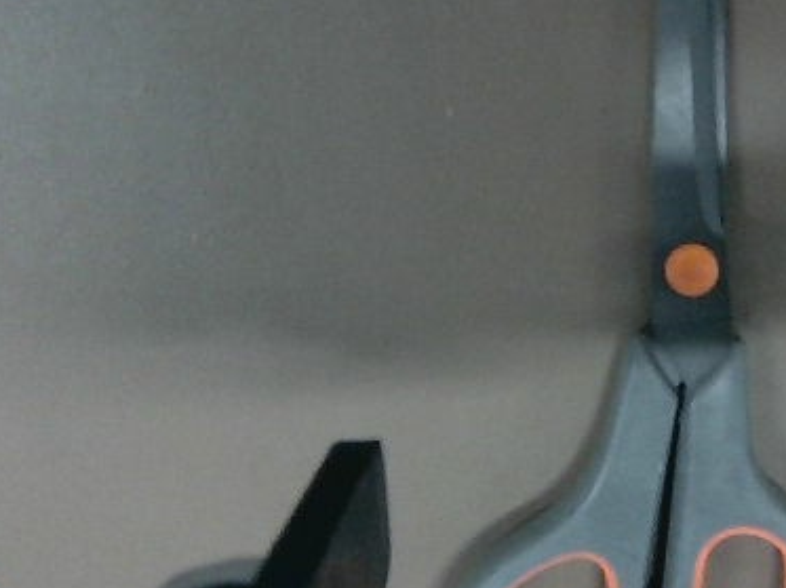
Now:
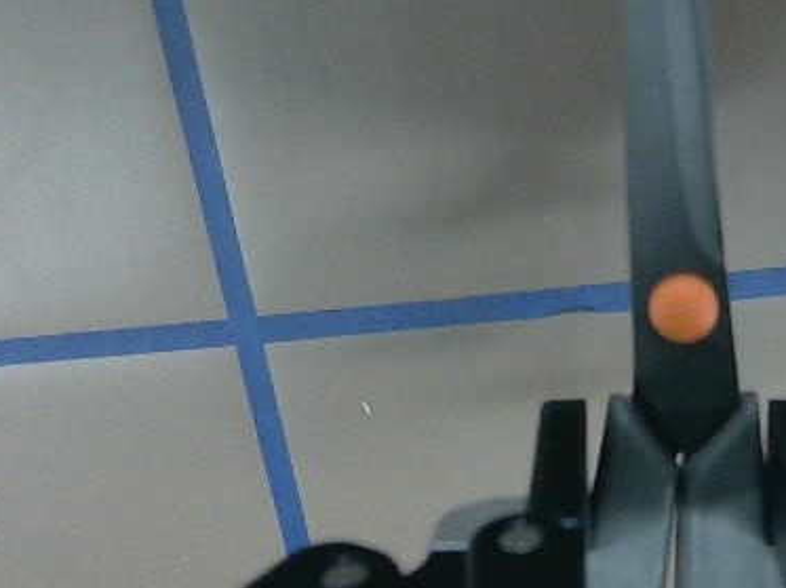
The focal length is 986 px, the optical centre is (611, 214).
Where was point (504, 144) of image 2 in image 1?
out of view
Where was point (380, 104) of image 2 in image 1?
out of view
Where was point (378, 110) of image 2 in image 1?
out of view
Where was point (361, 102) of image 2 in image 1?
out of view
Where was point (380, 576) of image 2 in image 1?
on the gripper
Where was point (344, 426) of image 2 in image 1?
out of view
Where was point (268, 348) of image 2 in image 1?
out of view
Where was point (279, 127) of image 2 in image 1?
out of view
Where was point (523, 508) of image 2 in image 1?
on the gripper
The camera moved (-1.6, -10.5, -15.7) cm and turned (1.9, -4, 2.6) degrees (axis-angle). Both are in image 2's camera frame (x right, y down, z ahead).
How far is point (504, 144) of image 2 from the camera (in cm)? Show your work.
Same point in image 1: out of view, so can't triangulate
Depth by eye ≈ 31.0 cm
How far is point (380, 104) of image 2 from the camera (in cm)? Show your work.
Same point in image 1: out of view, so can't triangulate
Depth by eye ≈ 30.8 cm
